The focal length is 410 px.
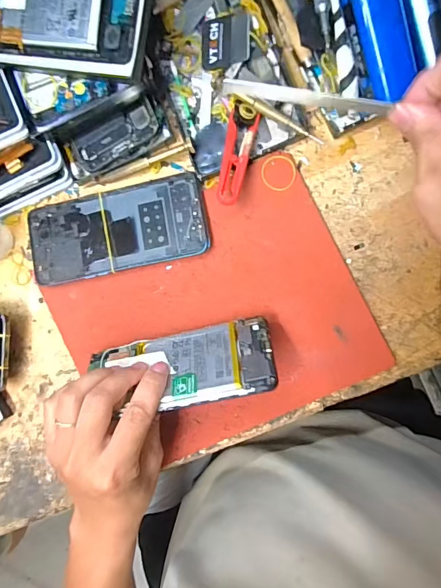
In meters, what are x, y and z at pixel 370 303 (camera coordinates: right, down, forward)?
(0.125, 0.010, 0.356)

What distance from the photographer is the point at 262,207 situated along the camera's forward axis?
359mm

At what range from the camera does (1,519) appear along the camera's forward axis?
380 mm

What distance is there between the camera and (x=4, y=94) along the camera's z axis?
332mm

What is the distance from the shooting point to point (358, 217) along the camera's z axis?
0.358 m

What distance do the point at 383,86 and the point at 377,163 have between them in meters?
0.058

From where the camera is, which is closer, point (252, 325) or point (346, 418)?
point (252, 325)

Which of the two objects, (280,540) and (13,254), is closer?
(280,540)

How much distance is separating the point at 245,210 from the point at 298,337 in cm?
11.7

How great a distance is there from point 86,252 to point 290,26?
252 millimetres

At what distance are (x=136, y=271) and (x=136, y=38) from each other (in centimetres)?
17.6

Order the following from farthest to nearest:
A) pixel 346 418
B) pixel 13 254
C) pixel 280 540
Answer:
1. pixel 346 418
2. pixel 13 254
3. pixel 280 540

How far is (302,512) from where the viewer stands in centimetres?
32.5

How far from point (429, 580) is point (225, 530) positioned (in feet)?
0.543

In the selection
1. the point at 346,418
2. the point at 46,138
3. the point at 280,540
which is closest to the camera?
the point at 280,540

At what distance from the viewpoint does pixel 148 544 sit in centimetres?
47.3

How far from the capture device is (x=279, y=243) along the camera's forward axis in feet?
1.173

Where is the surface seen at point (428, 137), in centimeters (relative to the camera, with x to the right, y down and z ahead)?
(12.2, -9.1, 25.8)

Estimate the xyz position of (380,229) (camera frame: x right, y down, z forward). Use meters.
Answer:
(0.131, -0.052, 0.357)

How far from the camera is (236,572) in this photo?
11.73 inches

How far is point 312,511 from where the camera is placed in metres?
0.322

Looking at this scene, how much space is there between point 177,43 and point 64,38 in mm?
102

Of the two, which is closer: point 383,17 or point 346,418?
point 383,17
